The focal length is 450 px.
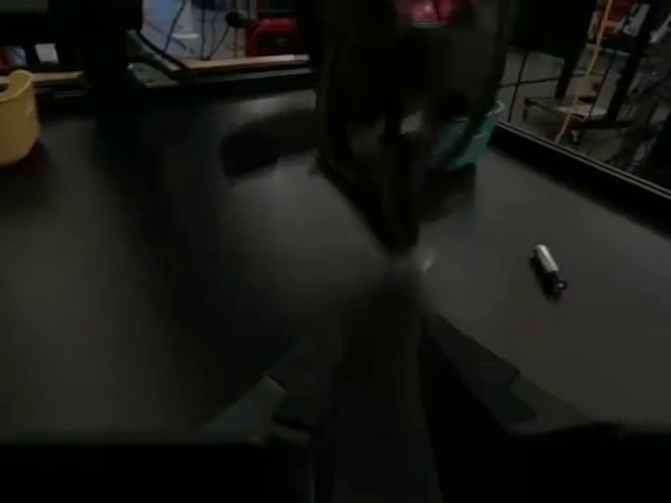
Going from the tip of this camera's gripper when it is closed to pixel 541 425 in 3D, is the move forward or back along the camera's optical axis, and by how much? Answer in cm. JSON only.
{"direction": "back", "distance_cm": 5.2}

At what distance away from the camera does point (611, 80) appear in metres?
3.24

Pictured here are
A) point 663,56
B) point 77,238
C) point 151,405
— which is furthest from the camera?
point 663,56

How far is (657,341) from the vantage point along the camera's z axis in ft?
0.91

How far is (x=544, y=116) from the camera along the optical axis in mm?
3186

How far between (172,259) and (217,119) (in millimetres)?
276

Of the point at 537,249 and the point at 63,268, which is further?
the point at 537,249

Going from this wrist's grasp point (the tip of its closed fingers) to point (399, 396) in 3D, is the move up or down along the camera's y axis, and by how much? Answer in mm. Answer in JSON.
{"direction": "down", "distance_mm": 54}

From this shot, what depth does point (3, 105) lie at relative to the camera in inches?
14.39

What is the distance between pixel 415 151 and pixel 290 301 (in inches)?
4.68

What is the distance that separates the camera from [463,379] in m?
0.07

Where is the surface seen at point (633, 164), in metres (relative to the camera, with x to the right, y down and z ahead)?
(1.623, -0.475, 2.482)

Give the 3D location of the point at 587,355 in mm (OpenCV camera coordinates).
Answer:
(146, 60, 263)

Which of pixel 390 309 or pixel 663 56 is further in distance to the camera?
pixel 663 56

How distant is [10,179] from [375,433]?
1.206ft

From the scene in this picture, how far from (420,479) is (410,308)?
11.0 centimetres

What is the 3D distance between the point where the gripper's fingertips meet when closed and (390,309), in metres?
0.18

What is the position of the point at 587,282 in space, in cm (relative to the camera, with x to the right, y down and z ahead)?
(17.8, 2.2, 32.2)

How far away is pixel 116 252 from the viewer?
309mm

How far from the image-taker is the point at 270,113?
556mm

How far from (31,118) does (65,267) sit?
0.21 metres

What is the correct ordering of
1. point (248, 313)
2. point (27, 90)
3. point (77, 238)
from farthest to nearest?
point (27, 90), point (77, 238), point (248, 313)

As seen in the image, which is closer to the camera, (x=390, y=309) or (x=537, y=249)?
(x=390, y=309)

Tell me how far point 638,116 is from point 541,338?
2.99 meters

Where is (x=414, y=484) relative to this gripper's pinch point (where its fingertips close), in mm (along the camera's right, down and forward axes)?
(24, 79, 83)

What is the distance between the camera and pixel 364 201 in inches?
11.10

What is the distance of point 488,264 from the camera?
330 mm
